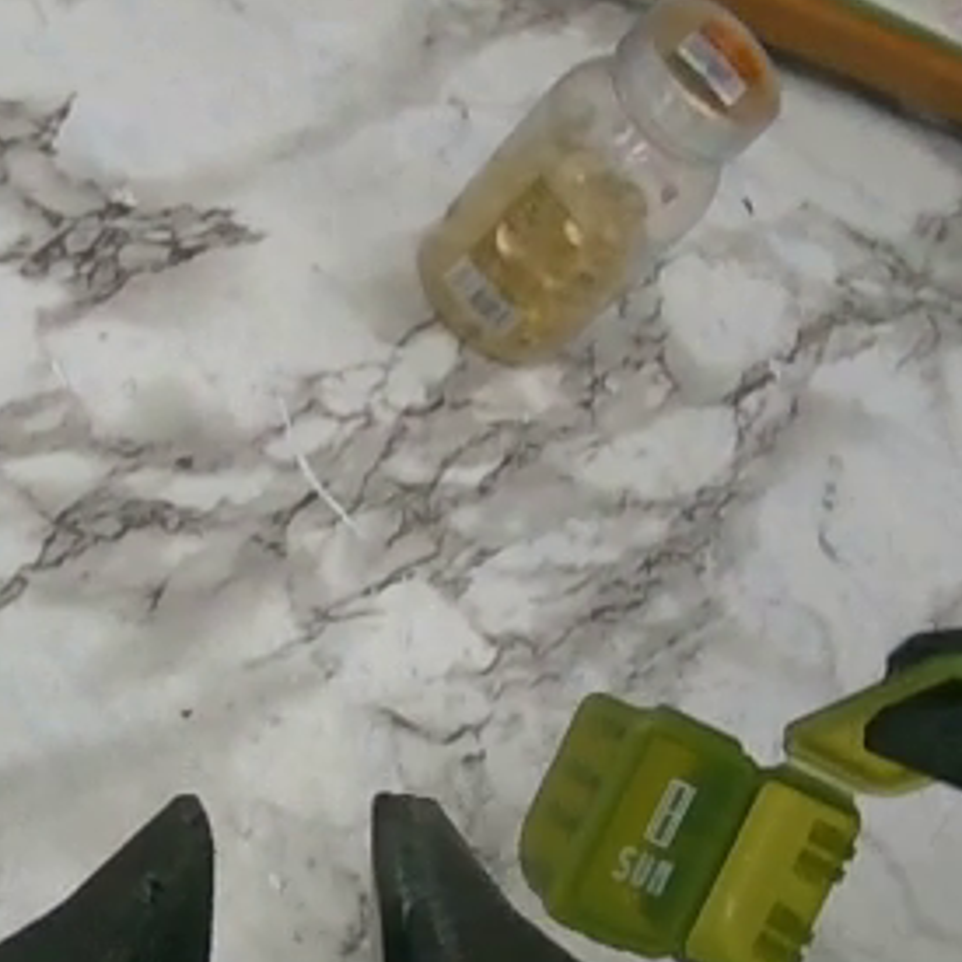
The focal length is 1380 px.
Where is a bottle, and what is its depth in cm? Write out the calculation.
Position in the image: (606, 173)
Edges: (450, 327), (747, 31)
Apparent span = √((747 - 450)² + (327 - 31)²) = 419 px
Real span ≈ 10.3 cm
Depth = focal length · real span / apparent span = 1380 · 10.3 / 419 = 33.9 cm
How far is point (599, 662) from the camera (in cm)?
35.9
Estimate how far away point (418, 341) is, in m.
0.371
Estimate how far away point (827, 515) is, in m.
0.432
